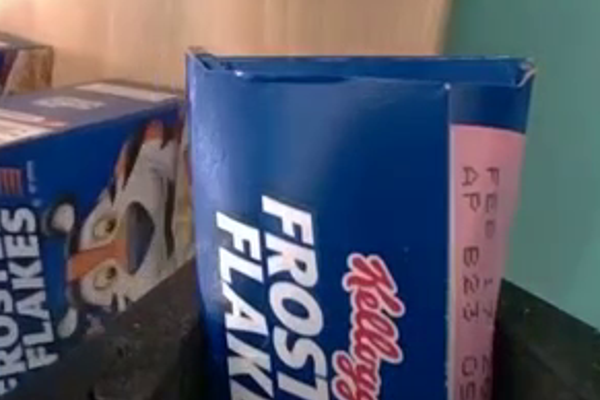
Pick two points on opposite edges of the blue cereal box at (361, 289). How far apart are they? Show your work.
Real size ≈ 3.3 cm
Opposite edges: (201, 289), (497, 289)
Size in the image = 497 − 201 = 296 px
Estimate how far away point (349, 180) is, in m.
0.068
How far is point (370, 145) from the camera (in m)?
0.067
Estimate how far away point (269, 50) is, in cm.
21.3
